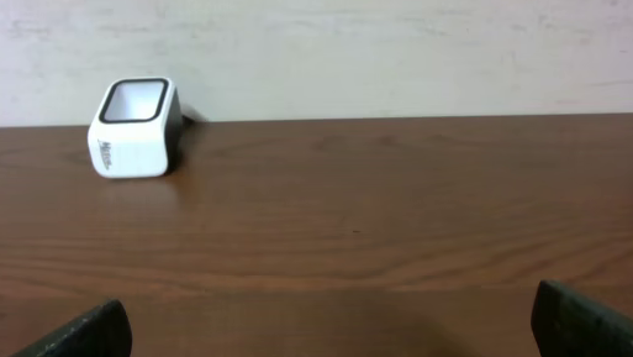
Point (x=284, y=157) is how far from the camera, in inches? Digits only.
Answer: 20.2
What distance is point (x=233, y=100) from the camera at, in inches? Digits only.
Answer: 23.0
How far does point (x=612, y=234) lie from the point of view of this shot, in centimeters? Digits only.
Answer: 37.2
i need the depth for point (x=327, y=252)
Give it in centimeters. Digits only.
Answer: 36.0
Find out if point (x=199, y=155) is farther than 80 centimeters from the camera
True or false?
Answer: false
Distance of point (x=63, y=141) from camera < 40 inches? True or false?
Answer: true
